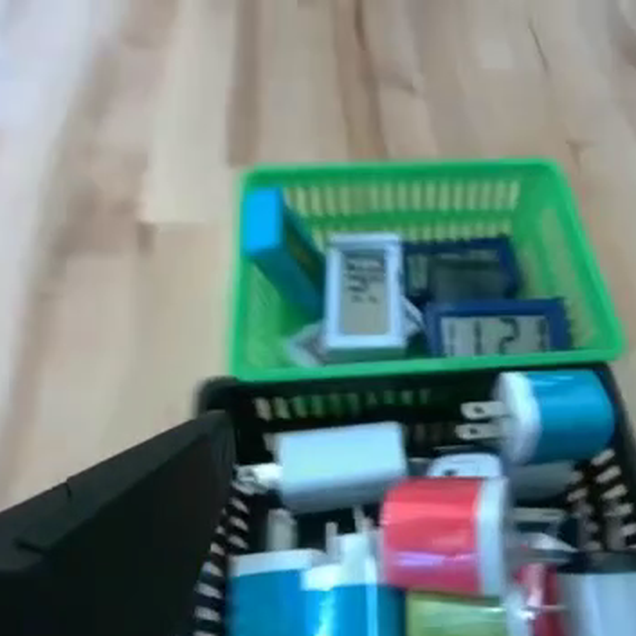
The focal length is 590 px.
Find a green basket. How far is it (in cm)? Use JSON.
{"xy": [438, 200], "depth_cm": 28.9}
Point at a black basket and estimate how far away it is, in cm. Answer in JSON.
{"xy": [272, 408], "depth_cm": 22.1}
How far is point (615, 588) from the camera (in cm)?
17.1
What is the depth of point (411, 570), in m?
0.17
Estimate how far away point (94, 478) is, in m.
0.08
